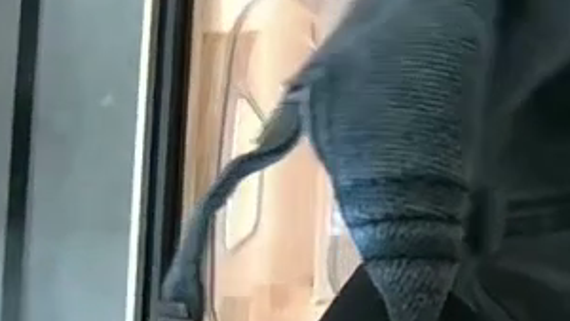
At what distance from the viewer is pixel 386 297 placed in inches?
3.45

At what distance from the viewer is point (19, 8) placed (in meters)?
1.694

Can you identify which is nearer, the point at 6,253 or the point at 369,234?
the point at 369,234

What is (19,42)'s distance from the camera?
168.5 cm

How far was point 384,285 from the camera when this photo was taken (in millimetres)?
95

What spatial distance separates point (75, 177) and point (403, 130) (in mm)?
1564

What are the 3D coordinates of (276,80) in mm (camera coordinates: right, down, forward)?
(-4, -51, 399)

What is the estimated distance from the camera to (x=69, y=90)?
5.239 ft

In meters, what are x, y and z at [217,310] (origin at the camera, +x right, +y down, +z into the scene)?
(-0.043, 0.097, 0.401)

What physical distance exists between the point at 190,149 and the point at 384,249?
0.336 meters

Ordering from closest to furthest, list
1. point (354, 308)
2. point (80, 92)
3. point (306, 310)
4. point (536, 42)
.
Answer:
1. point (354, 308)
2. point (536, 42)
3. point (306, 310)
4. point (80, 92)

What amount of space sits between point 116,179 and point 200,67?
114.5 centimetres

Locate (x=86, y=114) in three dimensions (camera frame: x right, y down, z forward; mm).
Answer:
(-481, -110, 1566)

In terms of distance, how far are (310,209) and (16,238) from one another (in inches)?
57.55

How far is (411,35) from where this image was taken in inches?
4.16

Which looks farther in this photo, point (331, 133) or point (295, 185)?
point (295, 185)

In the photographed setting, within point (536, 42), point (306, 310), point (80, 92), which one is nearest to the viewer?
point (536, 42)

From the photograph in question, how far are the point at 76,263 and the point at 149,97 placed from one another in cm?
124.5

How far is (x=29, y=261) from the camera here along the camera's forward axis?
1.620 meters

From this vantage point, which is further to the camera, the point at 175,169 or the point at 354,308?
the point at 175,169

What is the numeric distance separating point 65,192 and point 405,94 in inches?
62.41

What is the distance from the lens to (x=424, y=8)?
10.8 centimetres

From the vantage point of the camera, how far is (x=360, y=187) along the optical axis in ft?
0.317
